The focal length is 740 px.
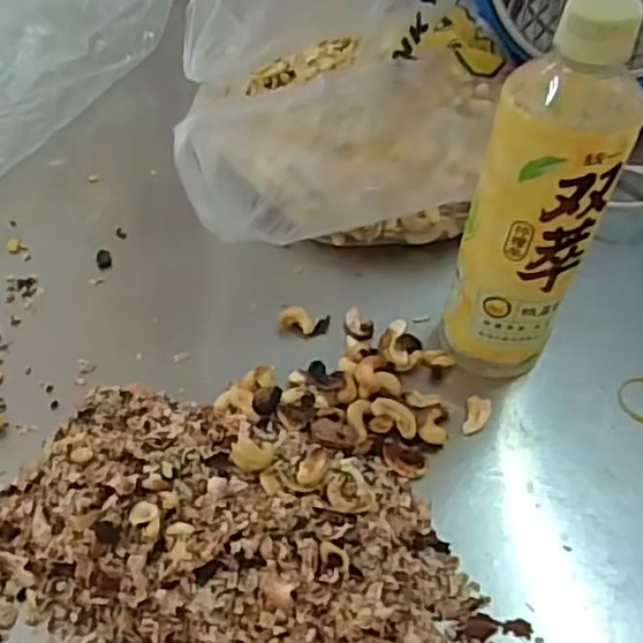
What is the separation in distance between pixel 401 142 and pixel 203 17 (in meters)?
0.167

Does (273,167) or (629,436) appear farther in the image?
(273,167)

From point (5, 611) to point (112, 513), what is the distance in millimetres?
69

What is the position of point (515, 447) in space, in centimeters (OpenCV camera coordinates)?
(10.9, 7.2, 43.3)

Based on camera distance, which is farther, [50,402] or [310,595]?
[50,402]

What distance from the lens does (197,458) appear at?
0.382 metres

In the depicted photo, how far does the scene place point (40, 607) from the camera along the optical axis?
344 mm

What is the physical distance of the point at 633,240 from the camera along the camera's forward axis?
1.821ft

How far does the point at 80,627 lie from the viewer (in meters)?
0.339

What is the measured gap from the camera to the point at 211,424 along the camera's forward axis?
1.330 feet

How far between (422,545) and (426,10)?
14.73 inches

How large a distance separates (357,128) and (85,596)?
34.7 centimetres

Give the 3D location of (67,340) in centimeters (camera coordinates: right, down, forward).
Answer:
(-16.3, 1.2, 45.9)

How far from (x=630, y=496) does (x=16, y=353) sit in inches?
14.40

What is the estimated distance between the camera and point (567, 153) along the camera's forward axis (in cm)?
33.6

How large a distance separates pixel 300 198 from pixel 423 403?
0.168m

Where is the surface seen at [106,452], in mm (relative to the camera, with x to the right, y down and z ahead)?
(-117, 71, 390)

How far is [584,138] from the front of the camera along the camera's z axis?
333 millimetres

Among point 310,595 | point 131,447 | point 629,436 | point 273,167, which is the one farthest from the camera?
point 273,167

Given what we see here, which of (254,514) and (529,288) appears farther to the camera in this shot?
(529,288)

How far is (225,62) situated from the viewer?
0.478 meters

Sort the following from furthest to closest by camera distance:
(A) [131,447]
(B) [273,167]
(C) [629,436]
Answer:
(B) [273,167] → (C) [629,436] → (A) [131,447]

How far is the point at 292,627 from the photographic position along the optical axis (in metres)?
0.335
